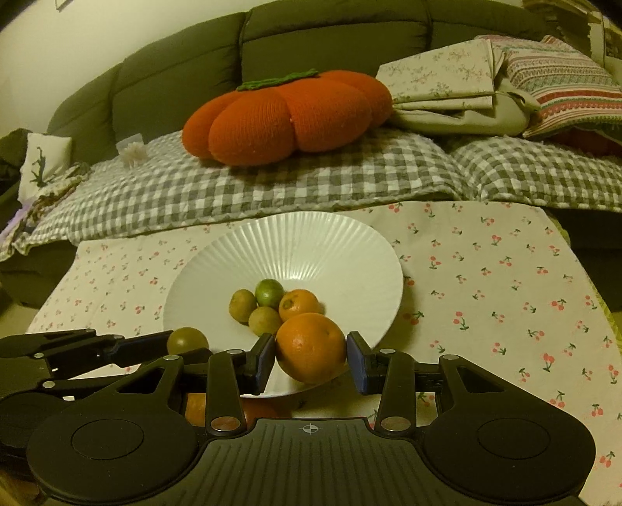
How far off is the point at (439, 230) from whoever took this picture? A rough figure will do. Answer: Approximately 12 in
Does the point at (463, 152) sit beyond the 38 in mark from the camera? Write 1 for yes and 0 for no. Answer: 0
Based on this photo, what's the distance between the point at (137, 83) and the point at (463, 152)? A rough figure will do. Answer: Approximately 44 in
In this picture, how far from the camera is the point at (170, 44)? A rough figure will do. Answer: Approximately 29 in
